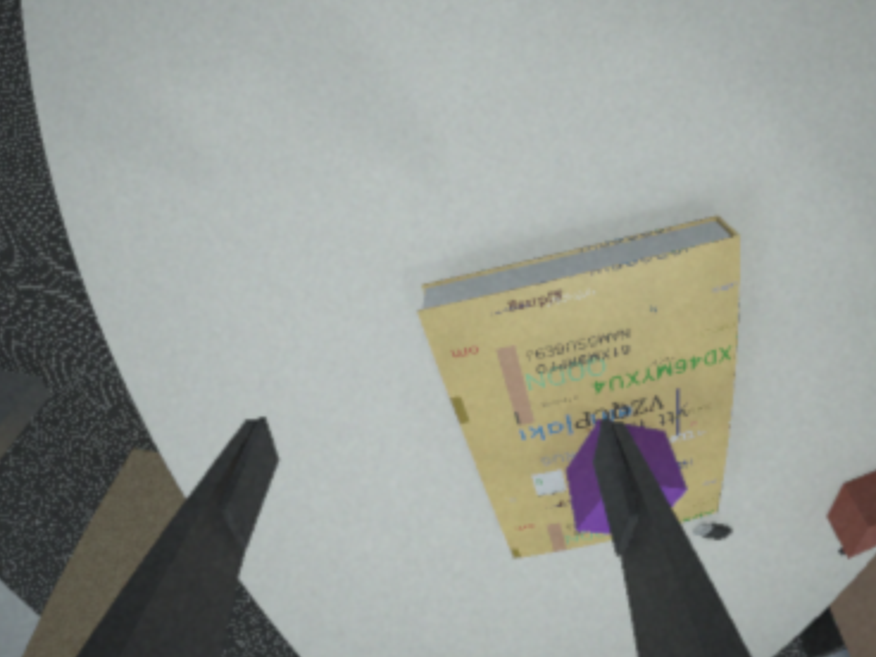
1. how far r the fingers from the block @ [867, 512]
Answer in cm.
41cm
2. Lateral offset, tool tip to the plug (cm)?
right 20cm
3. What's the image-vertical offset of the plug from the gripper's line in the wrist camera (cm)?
down 23cm
